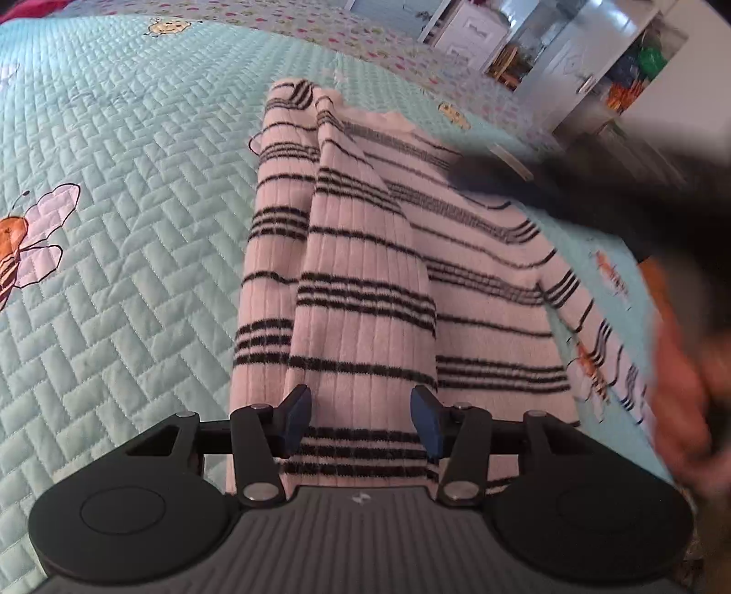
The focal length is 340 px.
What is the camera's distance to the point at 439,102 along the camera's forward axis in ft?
1.80

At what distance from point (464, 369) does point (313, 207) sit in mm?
144

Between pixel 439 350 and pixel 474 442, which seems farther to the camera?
pixel 439 350

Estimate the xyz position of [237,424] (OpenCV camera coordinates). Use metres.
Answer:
(-0.036, 0.033, 0.089)

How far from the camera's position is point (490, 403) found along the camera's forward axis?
213 millimetres

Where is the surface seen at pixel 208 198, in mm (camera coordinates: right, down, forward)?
(-106, -77, 208)

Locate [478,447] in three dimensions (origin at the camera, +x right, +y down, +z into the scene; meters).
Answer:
(0.029, 0.034, 0.076)

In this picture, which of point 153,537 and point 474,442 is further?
point 474,442

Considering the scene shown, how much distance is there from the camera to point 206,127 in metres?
0.24

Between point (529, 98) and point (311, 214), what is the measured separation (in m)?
3.09

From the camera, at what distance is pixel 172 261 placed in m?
0.18

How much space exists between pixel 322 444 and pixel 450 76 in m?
1.00

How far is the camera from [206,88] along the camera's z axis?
0.28m

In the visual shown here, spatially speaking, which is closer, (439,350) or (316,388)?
(316,388)

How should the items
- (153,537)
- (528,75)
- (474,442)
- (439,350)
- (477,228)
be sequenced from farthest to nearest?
1. (528,75)
2. (477,228)
3. (439,350)
4. (474,442)
5. (153,537)

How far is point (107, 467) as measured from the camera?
0.05 m

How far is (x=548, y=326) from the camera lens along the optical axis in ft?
0.94

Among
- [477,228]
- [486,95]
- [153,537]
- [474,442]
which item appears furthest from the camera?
[486,95]

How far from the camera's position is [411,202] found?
0.30 meters

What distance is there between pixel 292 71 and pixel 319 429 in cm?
44.9

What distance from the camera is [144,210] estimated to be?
0.18 meters

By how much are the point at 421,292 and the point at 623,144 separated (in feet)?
7.13

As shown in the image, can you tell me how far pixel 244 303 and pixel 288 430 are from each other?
0.10 meters
